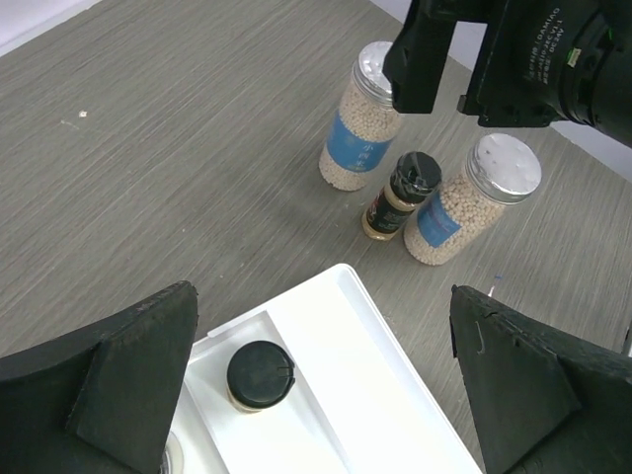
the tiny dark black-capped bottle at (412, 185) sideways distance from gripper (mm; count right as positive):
70
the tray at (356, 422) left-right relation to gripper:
right
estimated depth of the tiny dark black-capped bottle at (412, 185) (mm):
351
